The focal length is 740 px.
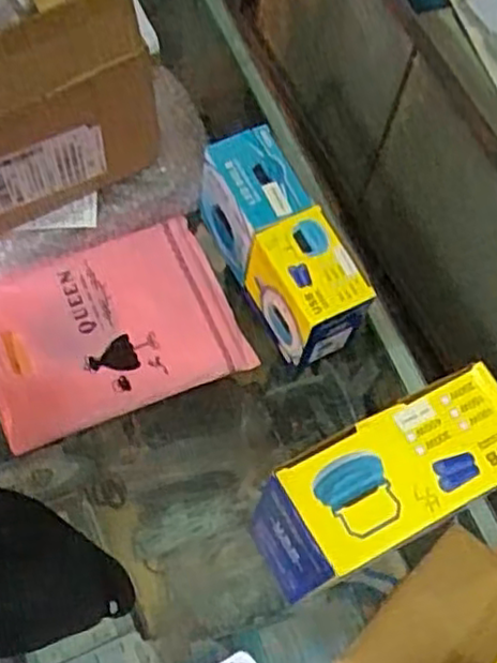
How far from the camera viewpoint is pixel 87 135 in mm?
699

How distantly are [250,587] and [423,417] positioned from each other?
0.380m

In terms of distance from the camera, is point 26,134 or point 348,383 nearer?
point 26,134

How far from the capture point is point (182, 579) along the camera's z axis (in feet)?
2.745

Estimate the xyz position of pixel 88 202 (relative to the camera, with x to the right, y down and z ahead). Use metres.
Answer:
(-0.165, -0.129, 0.780)

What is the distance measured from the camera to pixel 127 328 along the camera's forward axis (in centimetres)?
76.2

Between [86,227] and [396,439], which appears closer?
[396,439]

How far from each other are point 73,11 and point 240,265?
0.285 m

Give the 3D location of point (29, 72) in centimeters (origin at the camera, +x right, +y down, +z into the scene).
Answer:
(-17.3, -20.2, 61.2)

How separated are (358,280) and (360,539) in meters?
0.274

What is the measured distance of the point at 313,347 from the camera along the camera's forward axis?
2.375 feet

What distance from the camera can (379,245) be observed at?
167.5cm

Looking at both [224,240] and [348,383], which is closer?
[224,240]

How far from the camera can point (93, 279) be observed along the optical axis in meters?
0.784

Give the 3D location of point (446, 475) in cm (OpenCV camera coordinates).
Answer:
(14.1, 10.3, 52.8)

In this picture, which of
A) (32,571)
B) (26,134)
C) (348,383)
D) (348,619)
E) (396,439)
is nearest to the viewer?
(32,571)

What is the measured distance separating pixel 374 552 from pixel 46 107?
448mm

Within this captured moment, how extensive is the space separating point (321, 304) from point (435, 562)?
262 millimetres

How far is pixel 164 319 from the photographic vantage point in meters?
0.772

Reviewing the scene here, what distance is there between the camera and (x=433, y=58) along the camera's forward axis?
1.351m

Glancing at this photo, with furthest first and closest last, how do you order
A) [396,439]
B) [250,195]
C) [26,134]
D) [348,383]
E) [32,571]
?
[348,383] → [250,195] → [26,134] → [396,439] → [32,571]

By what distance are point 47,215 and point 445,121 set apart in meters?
0.905

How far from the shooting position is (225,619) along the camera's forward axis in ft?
2.659
